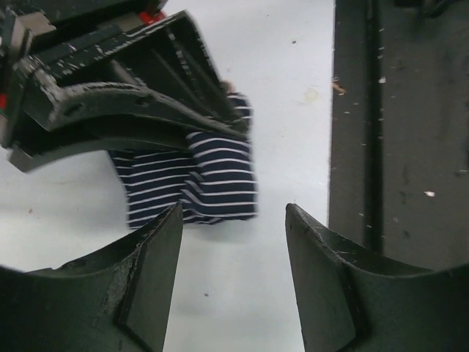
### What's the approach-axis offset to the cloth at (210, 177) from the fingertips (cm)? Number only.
2.8

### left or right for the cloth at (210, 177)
left

